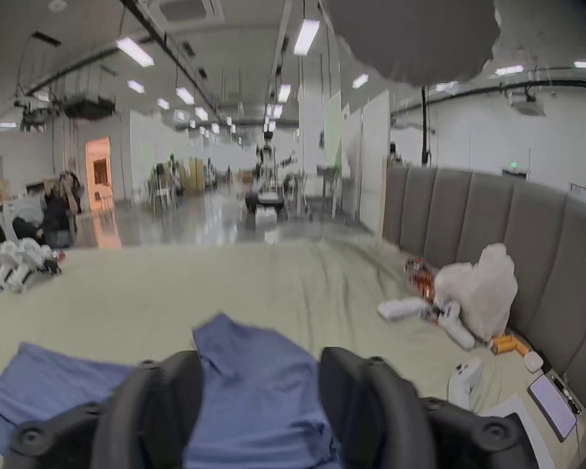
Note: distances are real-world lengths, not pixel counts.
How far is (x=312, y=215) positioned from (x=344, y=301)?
354.8 cm

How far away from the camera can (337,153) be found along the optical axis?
3642 millimetres

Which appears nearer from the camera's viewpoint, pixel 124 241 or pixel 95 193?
pixel 124 241

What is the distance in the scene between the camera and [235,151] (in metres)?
6.534

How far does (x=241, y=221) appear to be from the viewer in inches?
142.46

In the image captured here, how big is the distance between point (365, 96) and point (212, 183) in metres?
5.356

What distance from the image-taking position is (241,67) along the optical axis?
564.5 cm

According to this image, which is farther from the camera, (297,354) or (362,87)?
(362,87)

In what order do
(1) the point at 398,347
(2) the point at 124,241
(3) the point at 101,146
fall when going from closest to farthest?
(1) the point at 398,347 < (2) the point at 124,241 < (3) the point at 101,146

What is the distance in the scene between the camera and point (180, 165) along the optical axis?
19.970 ft

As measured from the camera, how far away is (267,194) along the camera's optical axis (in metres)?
4.086

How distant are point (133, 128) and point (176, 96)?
1663mm

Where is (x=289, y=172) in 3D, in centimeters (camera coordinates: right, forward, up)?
(-5.2, 440.5, 121.7)

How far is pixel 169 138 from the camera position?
19.115 feet

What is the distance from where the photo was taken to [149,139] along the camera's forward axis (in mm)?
5506

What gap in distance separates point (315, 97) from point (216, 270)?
5.971 metres

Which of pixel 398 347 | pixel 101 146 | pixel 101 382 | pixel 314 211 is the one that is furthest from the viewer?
pixel 101 146

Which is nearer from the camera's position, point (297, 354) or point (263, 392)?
point (263, 392)

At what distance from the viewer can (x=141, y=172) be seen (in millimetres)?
5549

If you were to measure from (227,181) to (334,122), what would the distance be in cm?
393.2

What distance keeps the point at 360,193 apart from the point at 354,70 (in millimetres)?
4755

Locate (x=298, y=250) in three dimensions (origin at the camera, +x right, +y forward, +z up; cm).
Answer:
(2.3, 88.8, -6.2)

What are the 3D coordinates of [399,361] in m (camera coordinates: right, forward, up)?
(0.200, 0.346, -0.224)
